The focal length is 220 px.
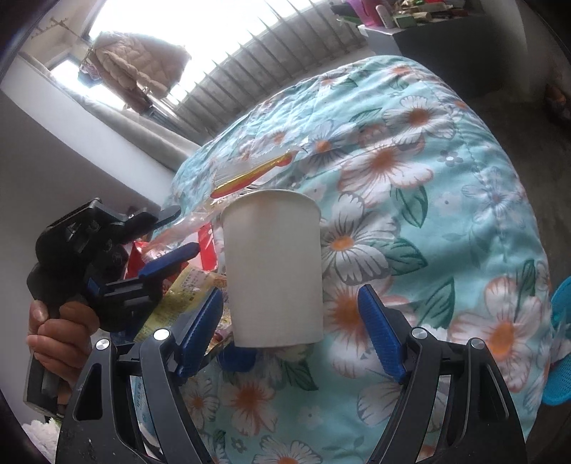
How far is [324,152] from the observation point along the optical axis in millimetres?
197

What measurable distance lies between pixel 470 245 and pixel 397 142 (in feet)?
0.325

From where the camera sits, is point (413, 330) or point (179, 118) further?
point (179, 118)

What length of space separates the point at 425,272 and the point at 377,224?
1.86 inches

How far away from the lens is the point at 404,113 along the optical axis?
15.6 cm

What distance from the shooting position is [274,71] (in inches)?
65.08

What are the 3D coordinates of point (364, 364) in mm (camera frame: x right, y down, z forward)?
(44, 75, 110)

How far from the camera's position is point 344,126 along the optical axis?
19.2 centimetres

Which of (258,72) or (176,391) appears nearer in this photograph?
(176,391)

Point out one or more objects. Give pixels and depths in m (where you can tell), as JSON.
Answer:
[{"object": "white paper cup", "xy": [275, 271], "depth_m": 0.112}, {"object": "blue cap", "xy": [237, 357], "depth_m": 0.152}, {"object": "blue basket", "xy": [560, 339]}]

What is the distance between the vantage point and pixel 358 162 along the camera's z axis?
0.169 metres

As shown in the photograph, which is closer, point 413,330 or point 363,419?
point 413,330

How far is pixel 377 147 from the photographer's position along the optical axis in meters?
0.161

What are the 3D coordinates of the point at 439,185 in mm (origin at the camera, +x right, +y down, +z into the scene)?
(100, -34, 120)

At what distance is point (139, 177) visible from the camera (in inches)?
42.89

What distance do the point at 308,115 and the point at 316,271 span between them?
0.204 m

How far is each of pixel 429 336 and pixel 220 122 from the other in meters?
2.634

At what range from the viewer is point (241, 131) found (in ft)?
1.112
